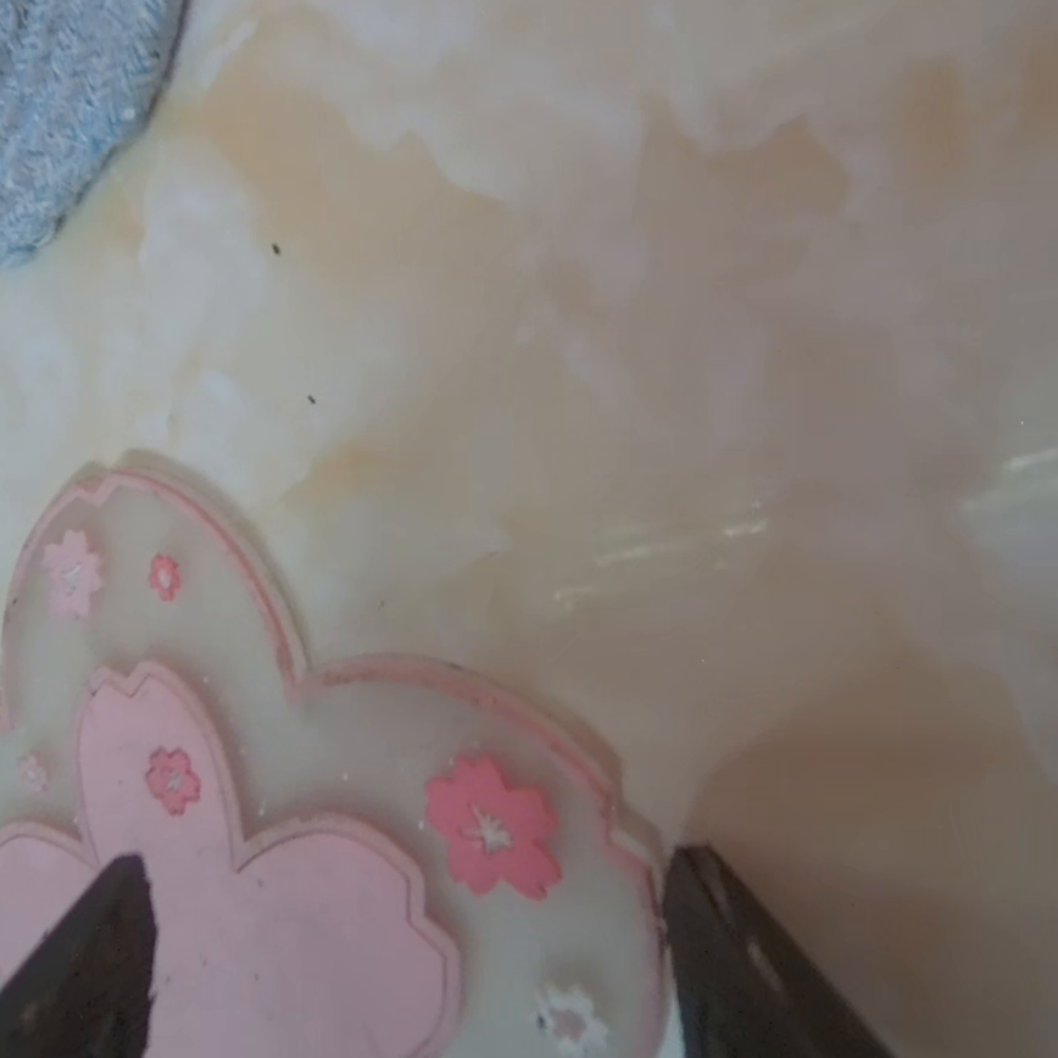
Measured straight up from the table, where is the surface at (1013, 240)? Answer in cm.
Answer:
0.0
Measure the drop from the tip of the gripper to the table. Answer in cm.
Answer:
1.8
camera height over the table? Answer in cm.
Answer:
9.9
